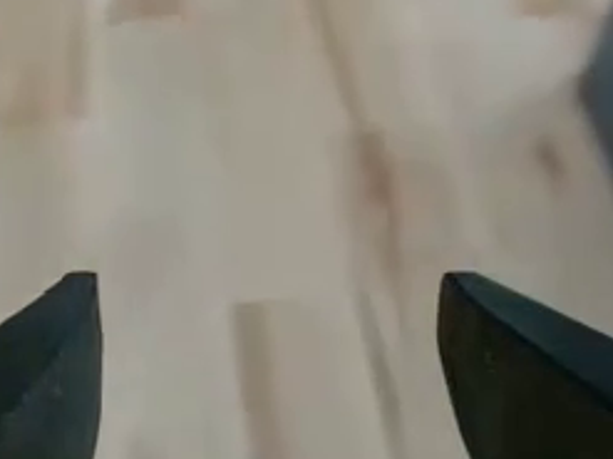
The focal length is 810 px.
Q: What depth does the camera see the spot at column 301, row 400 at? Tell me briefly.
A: About 0.265 m from the camera.
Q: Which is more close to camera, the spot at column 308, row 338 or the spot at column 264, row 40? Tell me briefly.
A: The spot at column 308, row 338 is closer.
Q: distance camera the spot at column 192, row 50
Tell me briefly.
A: About 0.322 m from the camera.
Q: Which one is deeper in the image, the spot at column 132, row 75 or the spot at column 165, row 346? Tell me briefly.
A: The spot at column 132, row 75 lies farther out.
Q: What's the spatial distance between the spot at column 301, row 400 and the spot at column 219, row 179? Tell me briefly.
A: Somewhere around 0.085 m.
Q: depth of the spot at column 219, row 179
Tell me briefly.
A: The camera is 0.298 m from the spot at column 219, row 179.
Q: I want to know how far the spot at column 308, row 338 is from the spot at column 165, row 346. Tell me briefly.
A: About 0.048 m, straight-line.
